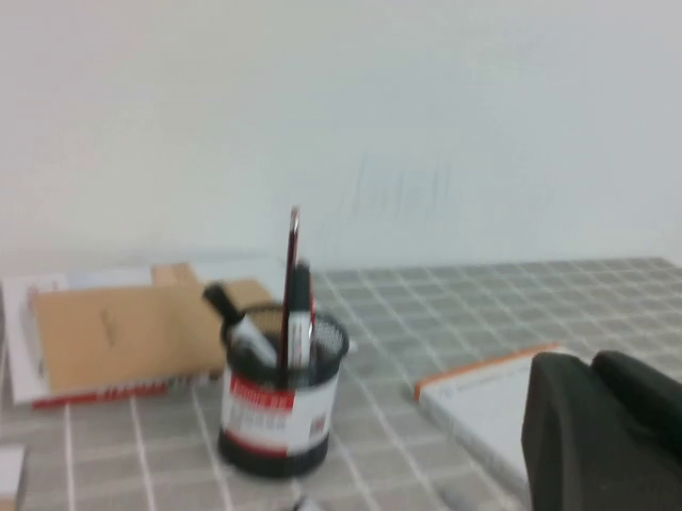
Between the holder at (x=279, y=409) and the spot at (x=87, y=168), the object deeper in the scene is the spot at (x=87, y=168).
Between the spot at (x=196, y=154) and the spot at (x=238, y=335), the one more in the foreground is the spot at (x=238, y=335).
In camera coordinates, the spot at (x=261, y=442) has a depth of 442 mm.
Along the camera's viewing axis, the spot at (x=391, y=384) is 577 mm out.
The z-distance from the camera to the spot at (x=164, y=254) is 707 mm.
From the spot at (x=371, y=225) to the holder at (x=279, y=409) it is 387 mm.
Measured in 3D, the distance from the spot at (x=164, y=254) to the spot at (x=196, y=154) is 119 mm.
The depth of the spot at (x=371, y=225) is 780 mm.
